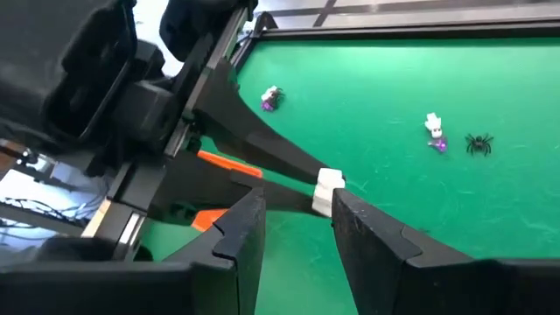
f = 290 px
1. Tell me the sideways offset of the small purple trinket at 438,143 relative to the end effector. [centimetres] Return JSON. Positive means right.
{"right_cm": 19.8}
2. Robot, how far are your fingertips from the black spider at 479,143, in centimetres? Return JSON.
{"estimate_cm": 33.7}
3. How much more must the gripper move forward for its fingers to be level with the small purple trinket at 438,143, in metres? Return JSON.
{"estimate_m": 0.257}
